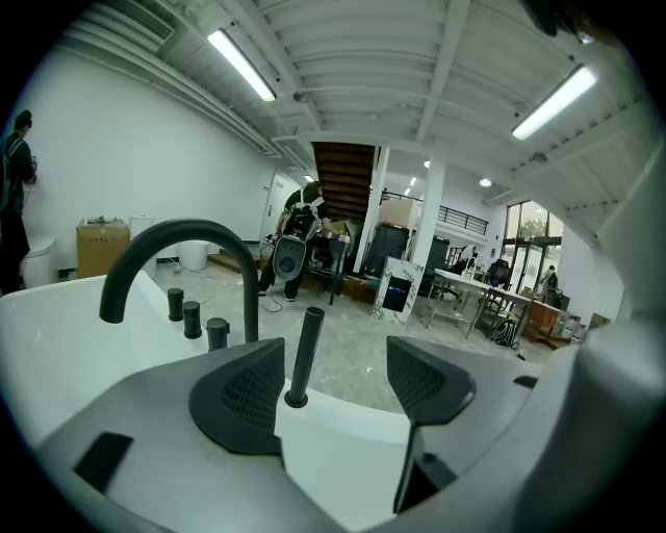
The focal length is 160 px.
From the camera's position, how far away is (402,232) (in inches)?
96.39

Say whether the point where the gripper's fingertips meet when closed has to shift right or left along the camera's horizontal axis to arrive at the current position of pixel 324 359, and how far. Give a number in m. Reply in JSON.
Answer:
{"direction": "left", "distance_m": 0.103}

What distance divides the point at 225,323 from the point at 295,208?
1.49 metres

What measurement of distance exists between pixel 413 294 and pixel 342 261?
3.593 feet

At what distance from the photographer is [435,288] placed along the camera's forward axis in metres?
2.50

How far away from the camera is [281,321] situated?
1413 mm

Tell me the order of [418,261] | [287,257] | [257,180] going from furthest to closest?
[257,180] > [418,261] > [287,257]

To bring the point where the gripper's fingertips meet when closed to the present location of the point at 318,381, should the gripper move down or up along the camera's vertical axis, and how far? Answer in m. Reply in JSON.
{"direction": "down", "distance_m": 0.677}

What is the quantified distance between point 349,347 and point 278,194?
434.7cm

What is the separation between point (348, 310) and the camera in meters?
2.00

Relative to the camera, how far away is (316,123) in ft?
6.64

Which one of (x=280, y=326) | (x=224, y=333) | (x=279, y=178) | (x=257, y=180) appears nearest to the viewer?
(x=224, y=333)

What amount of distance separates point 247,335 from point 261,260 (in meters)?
2.82

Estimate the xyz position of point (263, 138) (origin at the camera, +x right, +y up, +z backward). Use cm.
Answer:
(-141.9, 246.8, -240.1)

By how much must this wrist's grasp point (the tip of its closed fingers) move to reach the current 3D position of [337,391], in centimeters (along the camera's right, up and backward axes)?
(-0.4, -71.7, -69.8)

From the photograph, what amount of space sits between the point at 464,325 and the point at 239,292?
3.49 meters

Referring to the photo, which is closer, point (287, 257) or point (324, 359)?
point (324, 359)

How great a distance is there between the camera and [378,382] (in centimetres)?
93.0

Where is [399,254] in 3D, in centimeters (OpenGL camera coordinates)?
(102.7, 18.7, -249.6)

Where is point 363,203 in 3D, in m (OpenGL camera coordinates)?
(0.670, 1.564, -3.754)

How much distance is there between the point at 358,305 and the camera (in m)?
2.24

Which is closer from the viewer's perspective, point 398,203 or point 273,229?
point 398,203

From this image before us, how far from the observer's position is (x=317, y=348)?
3.868ft

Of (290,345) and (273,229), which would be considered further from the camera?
(273,229)

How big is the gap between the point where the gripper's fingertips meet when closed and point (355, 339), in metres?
1.46

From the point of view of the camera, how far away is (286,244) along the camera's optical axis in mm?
1578

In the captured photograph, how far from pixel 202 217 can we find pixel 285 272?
2189 mm
